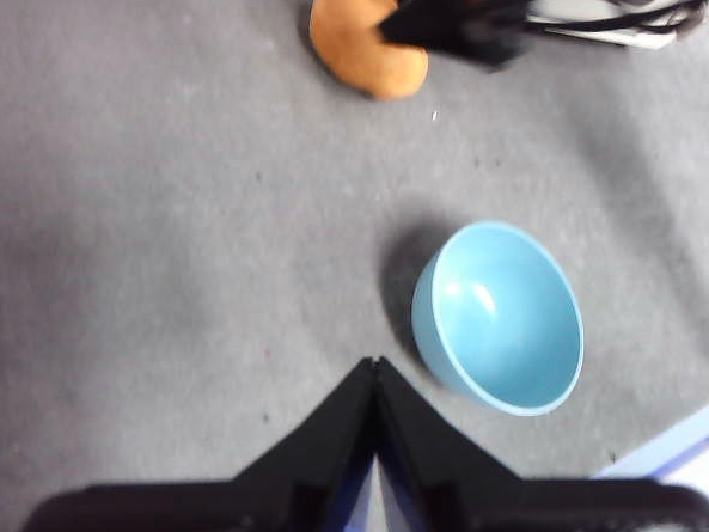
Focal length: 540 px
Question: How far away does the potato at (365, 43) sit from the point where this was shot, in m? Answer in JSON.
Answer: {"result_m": 0.371}

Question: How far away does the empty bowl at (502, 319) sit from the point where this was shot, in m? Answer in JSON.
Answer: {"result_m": 0.380}

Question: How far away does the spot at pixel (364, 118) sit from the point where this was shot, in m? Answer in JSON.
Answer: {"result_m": 0.403}

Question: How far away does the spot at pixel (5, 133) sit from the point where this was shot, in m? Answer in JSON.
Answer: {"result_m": 0.286}

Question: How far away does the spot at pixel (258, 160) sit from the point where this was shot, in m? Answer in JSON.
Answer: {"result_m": 0.350}

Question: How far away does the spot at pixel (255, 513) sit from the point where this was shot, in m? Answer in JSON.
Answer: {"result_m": 0.054}

